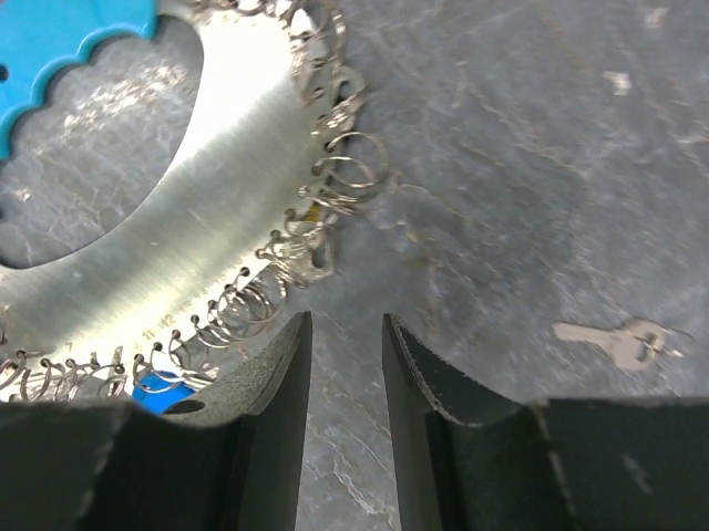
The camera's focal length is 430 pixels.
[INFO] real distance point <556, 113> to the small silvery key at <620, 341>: 11 cm
